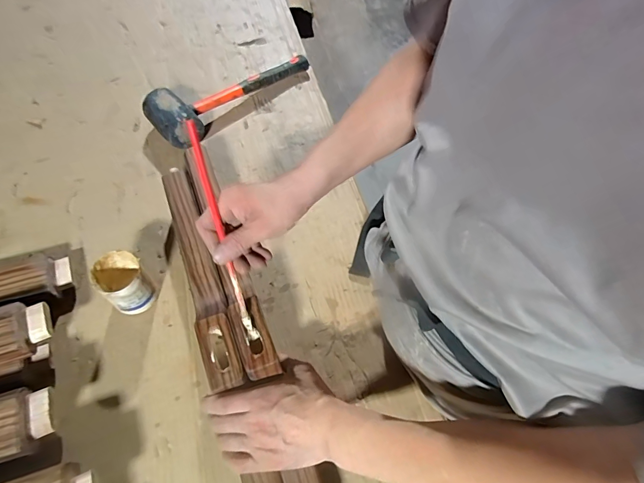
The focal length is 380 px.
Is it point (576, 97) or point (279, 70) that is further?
point (279, 70)

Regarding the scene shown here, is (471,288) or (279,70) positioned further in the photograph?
(279,70)

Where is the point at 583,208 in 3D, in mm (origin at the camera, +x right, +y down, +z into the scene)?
(149, -19, 214)

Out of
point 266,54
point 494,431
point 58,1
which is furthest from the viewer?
point 58,1

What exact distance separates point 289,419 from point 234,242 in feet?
0.635

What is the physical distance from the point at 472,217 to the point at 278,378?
10.84 inches

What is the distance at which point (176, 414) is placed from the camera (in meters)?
0.474

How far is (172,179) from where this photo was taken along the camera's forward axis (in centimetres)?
58.5

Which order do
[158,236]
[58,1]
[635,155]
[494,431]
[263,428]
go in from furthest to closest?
[58,1], [158,236], [263,428], [494,431], [635,155]

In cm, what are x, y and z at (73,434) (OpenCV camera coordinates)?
(-29.7, 23.0, 44.9)

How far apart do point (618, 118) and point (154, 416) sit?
0.535m

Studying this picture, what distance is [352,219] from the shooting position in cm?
64.1

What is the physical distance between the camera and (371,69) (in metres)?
2.164

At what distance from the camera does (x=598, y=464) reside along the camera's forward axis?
250mm

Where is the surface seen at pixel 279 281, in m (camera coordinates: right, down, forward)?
(-0.065, 0.061, 0.573)

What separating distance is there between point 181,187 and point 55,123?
0.390 m

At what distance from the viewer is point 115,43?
0.890 meters

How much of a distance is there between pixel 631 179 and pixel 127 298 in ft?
1.717

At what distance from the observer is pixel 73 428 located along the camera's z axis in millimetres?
453

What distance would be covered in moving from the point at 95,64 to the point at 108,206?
42.2 cm

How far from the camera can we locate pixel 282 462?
1.289 ft

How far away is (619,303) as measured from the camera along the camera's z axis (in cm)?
21.1

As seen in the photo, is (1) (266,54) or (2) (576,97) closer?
(2) (576,97)
